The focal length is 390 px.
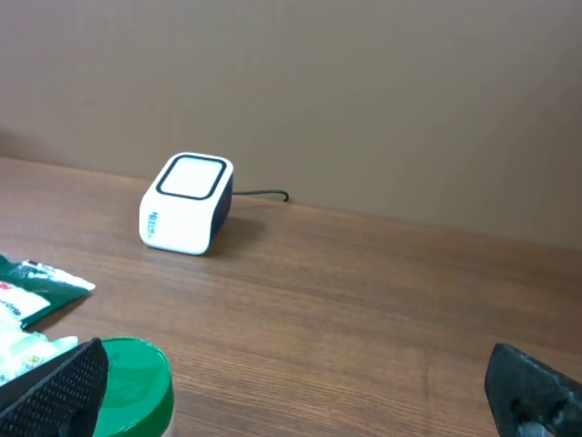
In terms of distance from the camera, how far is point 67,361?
8.1cm

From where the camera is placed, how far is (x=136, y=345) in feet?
0.75

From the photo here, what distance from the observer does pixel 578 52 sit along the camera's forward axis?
19.12 inches

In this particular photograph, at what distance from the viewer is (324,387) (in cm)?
31.7

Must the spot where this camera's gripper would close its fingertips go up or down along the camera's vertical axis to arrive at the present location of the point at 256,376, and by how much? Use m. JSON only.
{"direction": "down", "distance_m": 0.095}

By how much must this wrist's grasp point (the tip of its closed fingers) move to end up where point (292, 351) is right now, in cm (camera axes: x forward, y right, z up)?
(25.5, 0.0, -8.3)

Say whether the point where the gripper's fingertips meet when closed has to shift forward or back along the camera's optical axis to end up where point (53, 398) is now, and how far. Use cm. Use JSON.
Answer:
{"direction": "back", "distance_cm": 2.0}

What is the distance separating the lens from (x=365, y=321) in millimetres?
397

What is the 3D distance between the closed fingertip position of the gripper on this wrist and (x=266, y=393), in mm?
237

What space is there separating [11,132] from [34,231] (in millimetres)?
310

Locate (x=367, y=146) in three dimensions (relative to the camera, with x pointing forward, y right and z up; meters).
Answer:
(0.584, 0.115, 0.107)

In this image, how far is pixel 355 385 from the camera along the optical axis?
0.32 metres

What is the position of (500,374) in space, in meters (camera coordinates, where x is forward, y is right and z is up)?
(0.088, 0.048, -0.035)

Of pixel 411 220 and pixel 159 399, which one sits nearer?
pixel 159 399

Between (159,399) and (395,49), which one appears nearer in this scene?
(159,399)

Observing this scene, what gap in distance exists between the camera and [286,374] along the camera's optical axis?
32.7 centimetres

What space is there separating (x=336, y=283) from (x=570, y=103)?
15.56 inches

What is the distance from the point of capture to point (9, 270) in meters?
0.41

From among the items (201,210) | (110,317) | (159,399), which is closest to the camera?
(159,399)

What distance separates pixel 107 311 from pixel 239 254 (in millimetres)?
164

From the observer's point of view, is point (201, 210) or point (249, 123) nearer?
point (201, 210)

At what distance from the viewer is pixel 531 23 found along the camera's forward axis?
1.584ft

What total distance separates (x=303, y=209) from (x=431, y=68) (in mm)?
270

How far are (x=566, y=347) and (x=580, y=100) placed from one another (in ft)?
1.07

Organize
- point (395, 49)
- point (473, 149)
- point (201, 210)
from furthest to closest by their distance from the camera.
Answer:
point (473, 149) → point (395, 49) → point (201, 210)

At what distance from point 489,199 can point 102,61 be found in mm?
627

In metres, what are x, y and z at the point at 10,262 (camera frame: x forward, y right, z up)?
(0.425, -0.303, -0.048)
